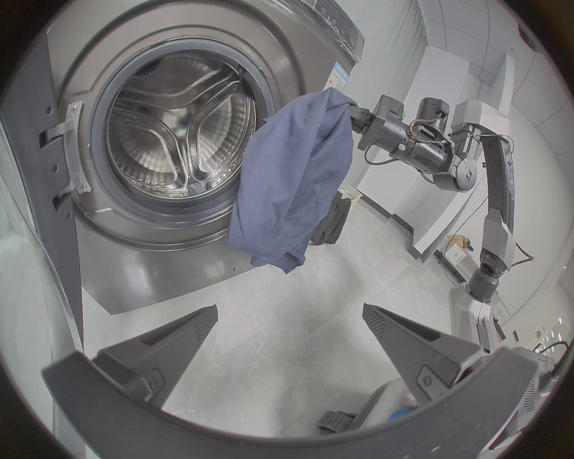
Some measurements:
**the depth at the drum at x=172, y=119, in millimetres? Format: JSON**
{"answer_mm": 321}

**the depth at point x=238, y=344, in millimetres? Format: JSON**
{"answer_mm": 384}

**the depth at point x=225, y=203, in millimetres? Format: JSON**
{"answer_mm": 320}

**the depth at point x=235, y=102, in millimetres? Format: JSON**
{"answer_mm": 421}

